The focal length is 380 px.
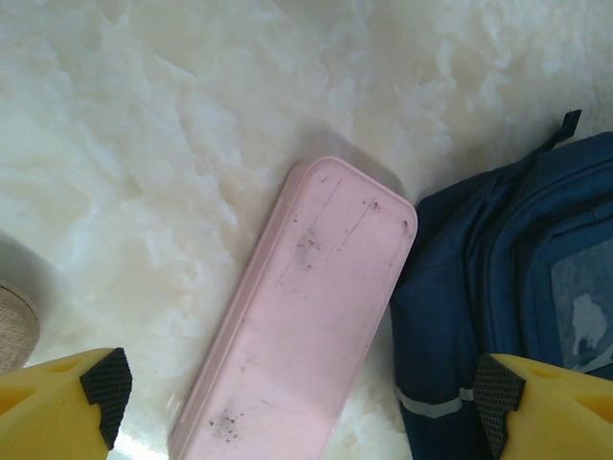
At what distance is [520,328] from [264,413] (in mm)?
158

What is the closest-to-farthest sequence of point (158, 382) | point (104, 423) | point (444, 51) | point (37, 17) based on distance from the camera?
point (104, 423)
point (37, 17)
point (158, 382)
point (444, 51)

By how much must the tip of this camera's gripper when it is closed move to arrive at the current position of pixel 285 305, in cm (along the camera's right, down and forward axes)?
(-0.9, 0.5, 11.3)

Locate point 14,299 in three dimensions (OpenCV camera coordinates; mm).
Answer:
(-121, 28, 158)

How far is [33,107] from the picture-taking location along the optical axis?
17.2 cm

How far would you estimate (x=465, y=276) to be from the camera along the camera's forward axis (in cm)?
22.9

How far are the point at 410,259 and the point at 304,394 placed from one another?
0.357 feet

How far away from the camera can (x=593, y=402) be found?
0.228 ft

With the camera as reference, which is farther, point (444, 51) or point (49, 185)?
point (444, 51)

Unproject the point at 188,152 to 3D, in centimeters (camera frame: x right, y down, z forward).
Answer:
(-6.1, -4.3, 20.3)

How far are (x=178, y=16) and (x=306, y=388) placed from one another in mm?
215

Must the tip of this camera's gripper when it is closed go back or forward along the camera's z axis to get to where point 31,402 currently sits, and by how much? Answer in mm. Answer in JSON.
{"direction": "back", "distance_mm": 28}

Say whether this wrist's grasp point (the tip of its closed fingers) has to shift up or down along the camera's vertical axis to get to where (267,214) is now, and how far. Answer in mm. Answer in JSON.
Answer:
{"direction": "up", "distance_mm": 46}

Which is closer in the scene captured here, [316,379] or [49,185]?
[49,185]

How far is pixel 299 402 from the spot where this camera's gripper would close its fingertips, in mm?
140

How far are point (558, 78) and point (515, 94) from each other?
0.058m

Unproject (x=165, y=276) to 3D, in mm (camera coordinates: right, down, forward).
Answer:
(-74, 24, 206)

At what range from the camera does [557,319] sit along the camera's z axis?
0.228 metres

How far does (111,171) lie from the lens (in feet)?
0.619

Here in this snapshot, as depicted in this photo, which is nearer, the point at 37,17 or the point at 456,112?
the point at 37,17

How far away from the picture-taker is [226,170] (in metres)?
0.213

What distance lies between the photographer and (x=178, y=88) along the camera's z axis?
19.8 cm

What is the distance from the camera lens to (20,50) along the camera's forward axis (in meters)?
0.168

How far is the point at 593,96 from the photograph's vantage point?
0.351 m

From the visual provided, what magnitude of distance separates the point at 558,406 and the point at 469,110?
0.876 feet

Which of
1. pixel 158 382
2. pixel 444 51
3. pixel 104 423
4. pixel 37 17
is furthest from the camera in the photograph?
pixel 444 51
